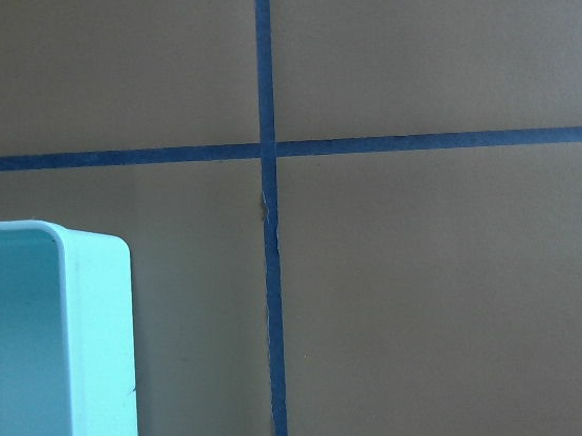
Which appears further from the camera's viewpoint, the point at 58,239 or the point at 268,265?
the point at 268,265

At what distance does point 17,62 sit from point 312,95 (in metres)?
0.20

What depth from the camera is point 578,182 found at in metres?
0.32

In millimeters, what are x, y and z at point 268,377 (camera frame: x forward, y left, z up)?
(326, 15, -108)

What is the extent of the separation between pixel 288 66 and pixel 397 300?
175 mm

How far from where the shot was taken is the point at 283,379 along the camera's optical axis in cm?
32.6

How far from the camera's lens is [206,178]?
0.33 m

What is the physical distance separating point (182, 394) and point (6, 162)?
199 mm

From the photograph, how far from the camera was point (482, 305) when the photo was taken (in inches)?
12.65

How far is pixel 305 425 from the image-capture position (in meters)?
0.33

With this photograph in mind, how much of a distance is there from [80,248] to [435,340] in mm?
227

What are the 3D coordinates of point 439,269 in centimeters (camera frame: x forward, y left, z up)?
(32.3, -10.0, -3.5)

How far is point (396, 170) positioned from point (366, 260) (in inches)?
2.52

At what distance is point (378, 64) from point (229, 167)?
0.403ft

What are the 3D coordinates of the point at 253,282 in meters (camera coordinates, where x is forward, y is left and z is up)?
(0.328, 0.025, -0.044)

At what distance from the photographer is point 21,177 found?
0.34 m

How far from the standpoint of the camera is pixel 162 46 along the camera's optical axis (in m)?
0.33

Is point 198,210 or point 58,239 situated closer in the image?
point 58,239

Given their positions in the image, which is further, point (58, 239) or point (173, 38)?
point (173, 38)

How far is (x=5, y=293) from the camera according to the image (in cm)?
33.1

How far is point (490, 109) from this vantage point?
324mm
